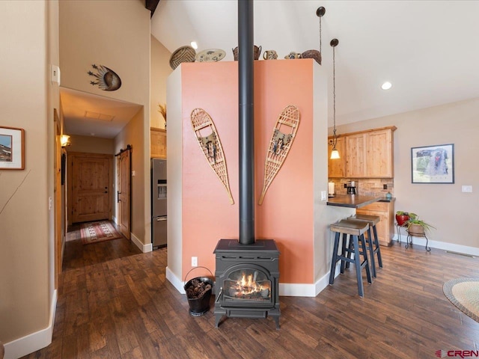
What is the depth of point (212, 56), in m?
2.303
